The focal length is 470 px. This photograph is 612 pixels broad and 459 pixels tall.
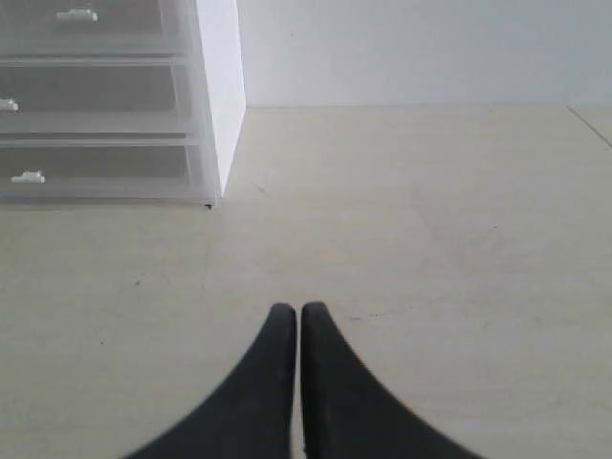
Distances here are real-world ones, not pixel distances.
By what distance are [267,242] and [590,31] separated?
504 mm

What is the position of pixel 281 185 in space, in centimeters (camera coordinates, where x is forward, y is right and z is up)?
(49.8, -2.4, 2.7)

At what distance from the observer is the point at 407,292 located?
0.367m

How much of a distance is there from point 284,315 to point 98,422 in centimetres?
23.4

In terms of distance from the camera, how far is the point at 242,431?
64 millimetres

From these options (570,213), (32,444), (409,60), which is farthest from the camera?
(409,60)

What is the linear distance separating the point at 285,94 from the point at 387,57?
0.145 metres

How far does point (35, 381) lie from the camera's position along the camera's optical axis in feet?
1.006

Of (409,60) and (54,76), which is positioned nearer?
(54,76)

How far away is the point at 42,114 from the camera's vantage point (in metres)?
0.422

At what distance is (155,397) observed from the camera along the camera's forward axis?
29.6 centimetres

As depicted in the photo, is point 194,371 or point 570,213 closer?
point 194,371

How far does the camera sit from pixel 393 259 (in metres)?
0.398

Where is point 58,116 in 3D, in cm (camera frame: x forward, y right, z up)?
(42.4, -21.8, 8.4)

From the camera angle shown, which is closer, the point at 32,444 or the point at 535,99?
the point at 32,444

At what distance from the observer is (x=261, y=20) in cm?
59.5

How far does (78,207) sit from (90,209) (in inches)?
0.53

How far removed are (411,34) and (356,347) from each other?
1.429ft

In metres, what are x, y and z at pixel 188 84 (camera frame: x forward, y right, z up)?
(0.405, -0.098, 0.107)

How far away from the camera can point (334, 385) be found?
78mm

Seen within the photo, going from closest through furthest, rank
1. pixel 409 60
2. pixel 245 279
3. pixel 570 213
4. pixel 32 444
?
pixel 32 444, pixel 245 279, pixel 570 213, pixel 409 60

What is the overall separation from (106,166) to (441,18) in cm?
43.3

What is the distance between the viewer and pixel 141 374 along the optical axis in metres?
0.310
